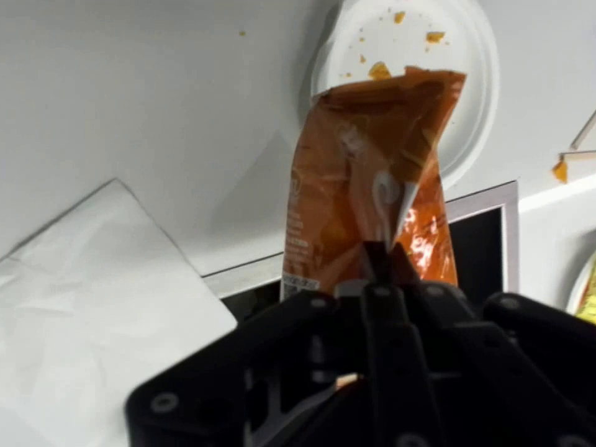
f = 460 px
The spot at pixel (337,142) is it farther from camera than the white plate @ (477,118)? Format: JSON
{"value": false}
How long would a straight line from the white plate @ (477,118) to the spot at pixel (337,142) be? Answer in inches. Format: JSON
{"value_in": 8.0}
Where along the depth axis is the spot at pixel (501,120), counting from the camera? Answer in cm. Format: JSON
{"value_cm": 35.4}
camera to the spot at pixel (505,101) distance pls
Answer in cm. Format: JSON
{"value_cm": 35.2}
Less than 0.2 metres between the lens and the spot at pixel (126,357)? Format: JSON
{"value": false}
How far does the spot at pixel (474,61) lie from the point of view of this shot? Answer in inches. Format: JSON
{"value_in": 12.7}
